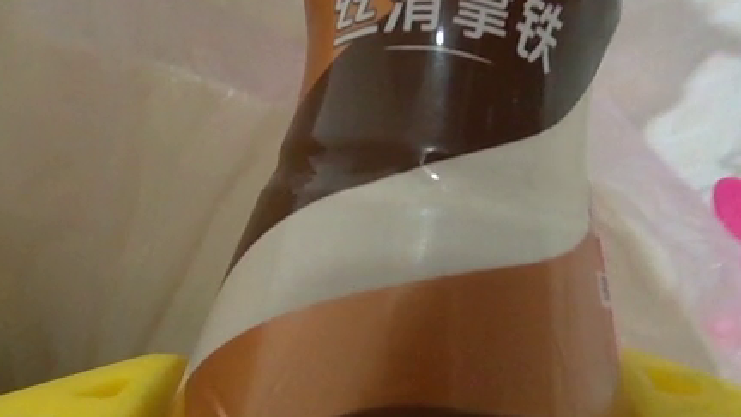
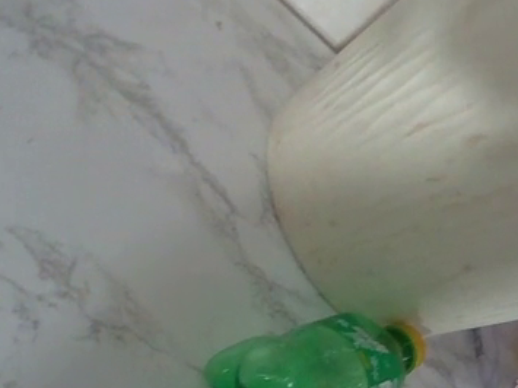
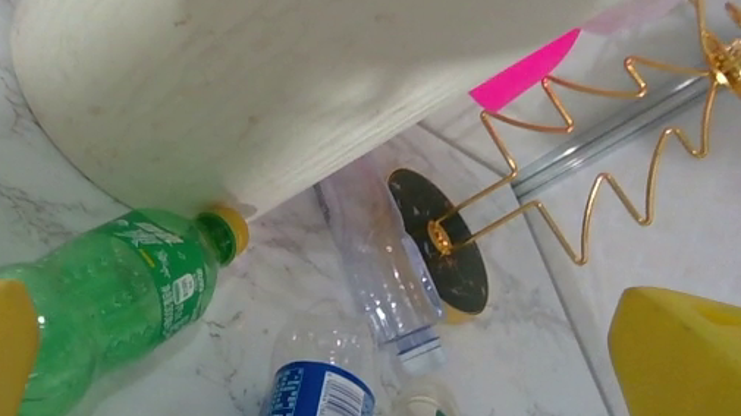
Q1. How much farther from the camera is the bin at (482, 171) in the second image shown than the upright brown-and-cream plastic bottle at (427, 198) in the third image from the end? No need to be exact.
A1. 219 millimetres

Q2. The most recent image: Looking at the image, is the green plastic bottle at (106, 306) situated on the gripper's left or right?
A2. left

